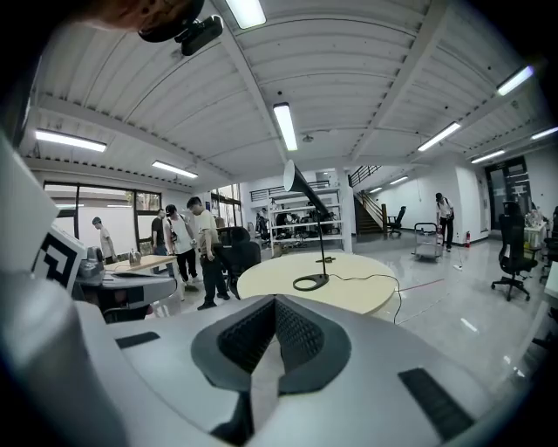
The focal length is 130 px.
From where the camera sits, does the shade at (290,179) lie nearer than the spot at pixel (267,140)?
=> yes
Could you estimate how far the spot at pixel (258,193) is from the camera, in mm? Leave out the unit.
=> 5992
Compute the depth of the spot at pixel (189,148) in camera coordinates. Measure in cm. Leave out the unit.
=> 232.6
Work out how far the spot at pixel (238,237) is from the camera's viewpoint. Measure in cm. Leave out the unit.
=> 115.5
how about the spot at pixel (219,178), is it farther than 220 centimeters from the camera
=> yes
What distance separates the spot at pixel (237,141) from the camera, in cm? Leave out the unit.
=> 248.1
